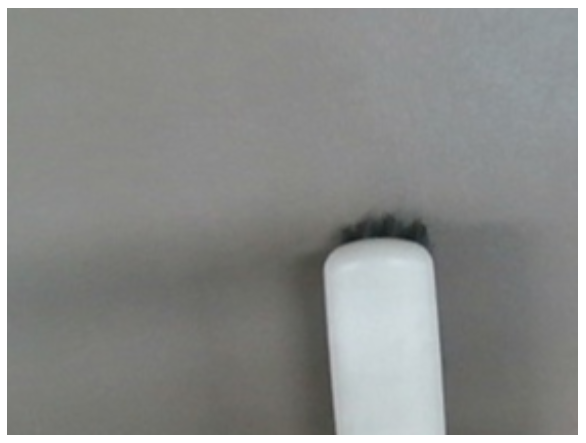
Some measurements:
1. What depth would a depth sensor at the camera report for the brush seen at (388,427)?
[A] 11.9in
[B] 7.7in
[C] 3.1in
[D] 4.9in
[A] 11.9in
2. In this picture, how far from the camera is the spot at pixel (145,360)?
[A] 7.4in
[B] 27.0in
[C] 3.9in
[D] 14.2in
[D] 14.2in
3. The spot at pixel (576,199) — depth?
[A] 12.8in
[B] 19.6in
[A] 12.8in
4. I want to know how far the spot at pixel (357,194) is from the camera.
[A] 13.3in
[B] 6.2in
[A] 13.3in
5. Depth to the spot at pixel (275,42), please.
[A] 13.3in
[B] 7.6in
[A] 13.3in
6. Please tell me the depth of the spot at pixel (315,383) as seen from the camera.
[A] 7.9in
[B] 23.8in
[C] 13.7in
[C] 13.7in
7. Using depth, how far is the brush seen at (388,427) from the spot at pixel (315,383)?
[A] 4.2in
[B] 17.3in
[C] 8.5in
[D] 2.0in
[D] 2.0in
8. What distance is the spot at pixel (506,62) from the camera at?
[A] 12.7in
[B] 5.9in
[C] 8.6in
[A] 12.7in
